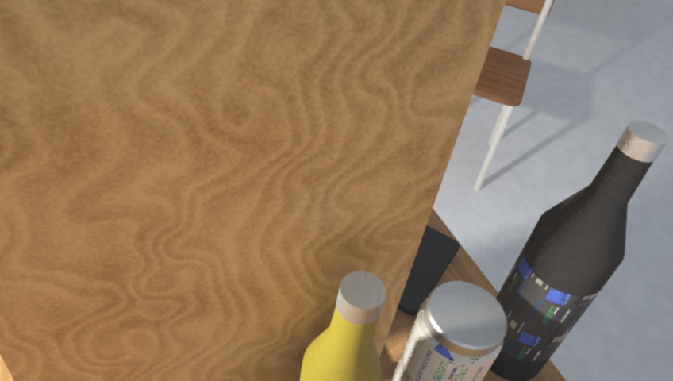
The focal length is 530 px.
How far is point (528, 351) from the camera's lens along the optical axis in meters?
0.53

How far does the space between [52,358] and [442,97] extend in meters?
0.31

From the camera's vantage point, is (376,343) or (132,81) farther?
(376,343)

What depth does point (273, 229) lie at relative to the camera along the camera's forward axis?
34.3 centimetres

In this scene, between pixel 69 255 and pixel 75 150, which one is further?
pixel 69 255

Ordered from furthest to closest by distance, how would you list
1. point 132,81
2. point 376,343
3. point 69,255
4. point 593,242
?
point 376,343, point 593,242, point 69,255, point 132,81

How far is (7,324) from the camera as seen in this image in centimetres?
32.7

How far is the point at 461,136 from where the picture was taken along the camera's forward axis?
102.52 inches

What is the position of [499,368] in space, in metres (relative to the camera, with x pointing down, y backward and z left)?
(0.188, -0.564, -0.172)

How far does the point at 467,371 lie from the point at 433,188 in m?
0.18

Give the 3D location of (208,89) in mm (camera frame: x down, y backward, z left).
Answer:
(-49, -261, 63)

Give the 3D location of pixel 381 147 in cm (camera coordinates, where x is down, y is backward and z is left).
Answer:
(-2.6, -32.3, -2.7)

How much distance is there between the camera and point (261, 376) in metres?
0.47

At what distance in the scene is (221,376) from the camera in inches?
17.52

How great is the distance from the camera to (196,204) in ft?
1.01

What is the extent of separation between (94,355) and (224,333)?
3.59 inches

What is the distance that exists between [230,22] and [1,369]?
450 millimetres

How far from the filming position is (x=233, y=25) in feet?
0.80

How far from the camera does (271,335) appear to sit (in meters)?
0.43

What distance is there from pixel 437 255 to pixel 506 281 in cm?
15.2

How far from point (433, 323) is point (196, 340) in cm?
19.1

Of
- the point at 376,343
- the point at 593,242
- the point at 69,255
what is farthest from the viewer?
the point at 376,343
